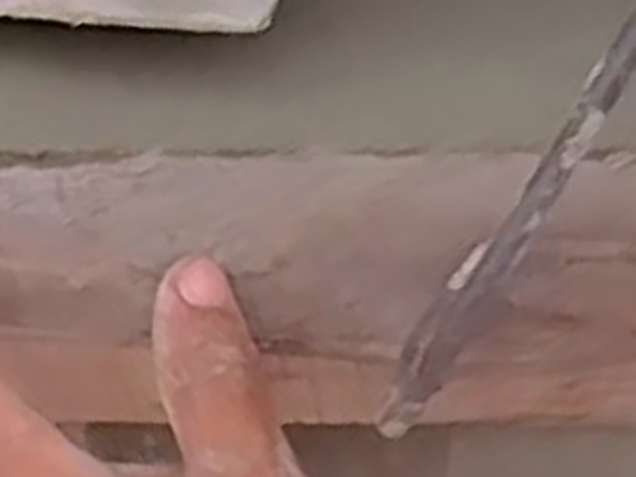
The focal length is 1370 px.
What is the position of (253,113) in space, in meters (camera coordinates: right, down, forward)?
(-0.014, -0.027, 0.293)

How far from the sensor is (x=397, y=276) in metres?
0.318

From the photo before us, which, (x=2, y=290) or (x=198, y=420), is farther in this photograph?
(x=2, y=290)

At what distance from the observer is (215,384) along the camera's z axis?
29.3 centimetres

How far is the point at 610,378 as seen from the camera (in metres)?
0.346

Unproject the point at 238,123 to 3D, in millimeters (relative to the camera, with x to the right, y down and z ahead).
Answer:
(-17, -24, 291)

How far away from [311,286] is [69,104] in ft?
0.235

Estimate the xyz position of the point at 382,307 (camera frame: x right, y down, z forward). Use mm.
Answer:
(15, 16, 324)

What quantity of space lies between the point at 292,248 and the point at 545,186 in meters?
0.096

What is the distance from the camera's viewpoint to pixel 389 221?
30.5cm

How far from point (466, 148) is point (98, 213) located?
82 millimetres

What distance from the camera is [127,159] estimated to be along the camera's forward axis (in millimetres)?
291

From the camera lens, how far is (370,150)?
0.289 metres

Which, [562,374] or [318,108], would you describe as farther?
[562,374]

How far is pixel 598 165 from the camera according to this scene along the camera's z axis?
291 millimetres

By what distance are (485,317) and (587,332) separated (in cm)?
2.5

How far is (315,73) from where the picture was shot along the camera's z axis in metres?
0.301

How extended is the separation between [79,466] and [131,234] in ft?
0.183

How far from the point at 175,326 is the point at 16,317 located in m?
0.050

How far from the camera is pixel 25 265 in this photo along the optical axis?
0.315 metres

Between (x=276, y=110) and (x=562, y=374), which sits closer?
(x=276, y=110)
